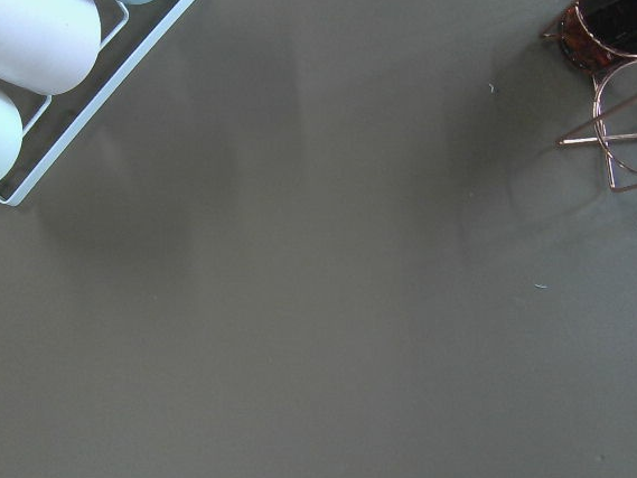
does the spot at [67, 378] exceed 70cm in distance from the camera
No.

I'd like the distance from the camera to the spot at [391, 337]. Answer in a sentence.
The z-distance from the camera to the spot at [391, 337] is 40.5cm.

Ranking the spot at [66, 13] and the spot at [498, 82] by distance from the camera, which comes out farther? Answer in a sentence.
In this photo, of the spot at [66, 13] and the spot at [498, 82], the more distant one is the spot at [498, 82].

